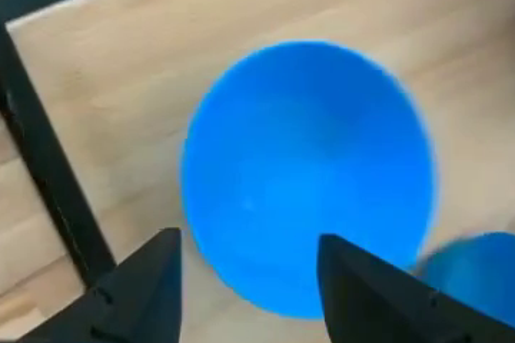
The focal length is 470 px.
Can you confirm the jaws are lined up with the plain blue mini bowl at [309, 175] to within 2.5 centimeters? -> no
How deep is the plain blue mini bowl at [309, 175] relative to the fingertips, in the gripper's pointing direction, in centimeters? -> 12.3 centimeters or so.
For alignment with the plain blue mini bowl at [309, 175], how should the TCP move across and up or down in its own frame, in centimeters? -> The gripper should go 3.7 centimeters right and 2.6 centimeters down.
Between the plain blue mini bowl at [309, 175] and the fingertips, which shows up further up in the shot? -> The plain blue mini bowl at [309, 175] is further up in the shot.
